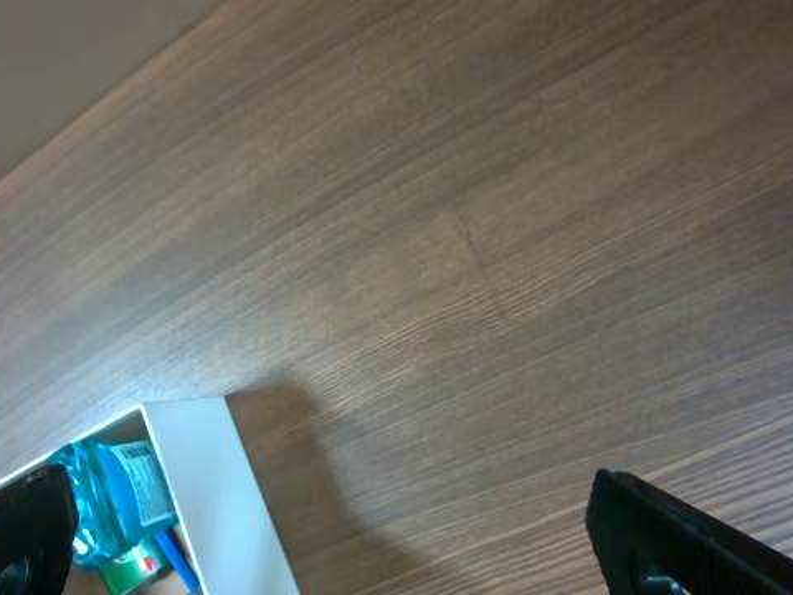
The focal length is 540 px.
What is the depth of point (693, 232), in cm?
34.4
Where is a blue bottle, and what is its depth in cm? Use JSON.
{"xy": [124, 503], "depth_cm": 34.0}
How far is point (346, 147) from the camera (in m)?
0.433
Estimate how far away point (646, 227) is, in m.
0.353
